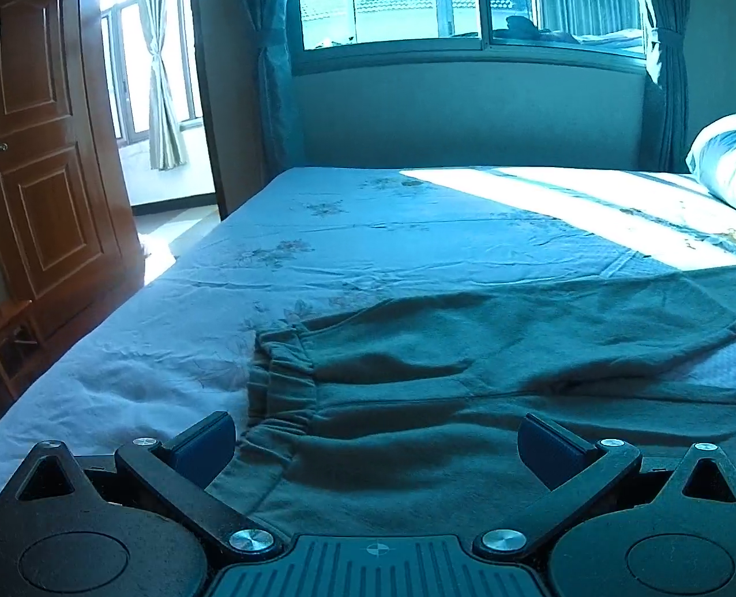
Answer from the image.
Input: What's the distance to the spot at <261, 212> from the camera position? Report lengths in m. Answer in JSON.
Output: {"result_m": 0.97}
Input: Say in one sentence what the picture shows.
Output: The picture shows a gripper in front of a dark garment laid out on a bed in a sunlit bedroom.
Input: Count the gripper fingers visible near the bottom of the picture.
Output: There are two gripper fingers.
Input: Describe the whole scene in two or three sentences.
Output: A dark garment with a gathered elastic waistband lies spread out on a bed with a pale floral sheet, just in front of a black gripper. Sunlight falls across the far part of the bed, below a window with curtains. On the left, a brown panelled wooden door stands beside an opening to a bright area with another curtained window.
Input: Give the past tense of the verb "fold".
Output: Folded
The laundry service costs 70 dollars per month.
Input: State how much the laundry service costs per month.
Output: 70 dollars
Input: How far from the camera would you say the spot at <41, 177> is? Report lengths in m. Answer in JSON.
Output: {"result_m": 1.53}
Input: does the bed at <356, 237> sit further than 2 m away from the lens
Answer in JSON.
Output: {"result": false}
